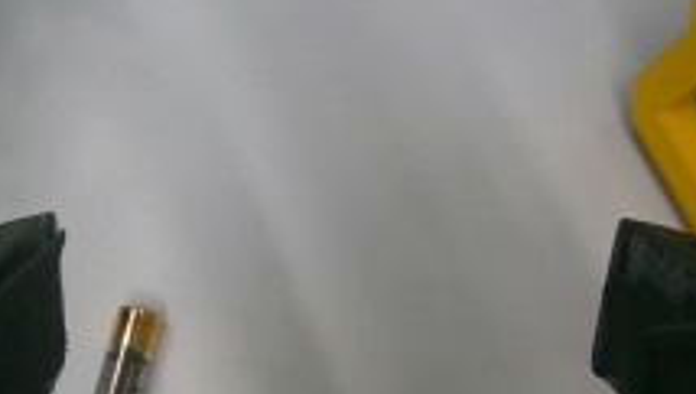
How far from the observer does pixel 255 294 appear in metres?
0.237

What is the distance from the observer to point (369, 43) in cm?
28.0

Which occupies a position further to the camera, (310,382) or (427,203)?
(427,203)

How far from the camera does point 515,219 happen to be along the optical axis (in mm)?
263

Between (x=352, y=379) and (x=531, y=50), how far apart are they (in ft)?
0.487

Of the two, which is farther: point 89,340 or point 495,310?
point 495,310

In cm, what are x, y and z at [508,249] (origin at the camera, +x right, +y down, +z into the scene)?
(5.6, 1.9, 25.9)

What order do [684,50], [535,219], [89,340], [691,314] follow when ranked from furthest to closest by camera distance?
1. [535,219]
2. [684,50]
3. [89,340]
4. [691,314]

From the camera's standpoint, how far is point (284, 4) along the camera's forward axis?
0.280 metres

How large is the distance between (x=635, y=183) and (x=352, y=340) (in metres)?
0.123

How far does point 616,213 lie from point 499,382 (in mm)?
79

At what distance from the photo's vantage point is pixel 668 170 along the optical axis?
0.869 ft

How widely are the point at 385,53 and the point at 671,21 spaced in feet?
0.396

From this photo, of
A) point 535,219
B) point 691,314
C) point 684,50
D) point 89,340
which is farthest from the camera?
point 535,219

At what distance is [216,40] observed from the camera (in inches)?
10.59

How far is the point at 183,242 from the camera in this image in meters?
0.239

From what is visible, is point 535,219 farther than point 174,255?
Yes

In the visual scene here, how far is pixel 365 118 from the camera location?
0.268 metres

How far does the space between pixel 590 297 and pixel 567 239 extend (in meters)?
0.022

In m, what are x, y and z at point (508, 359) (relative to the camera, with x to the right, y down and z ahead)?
(0.053, 0.055, 0.244)

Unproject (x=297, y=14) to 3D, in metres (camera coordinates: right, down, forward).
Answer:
(-0.020, -0.071, 0.279)

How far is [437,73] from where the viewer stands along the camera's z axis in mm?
280
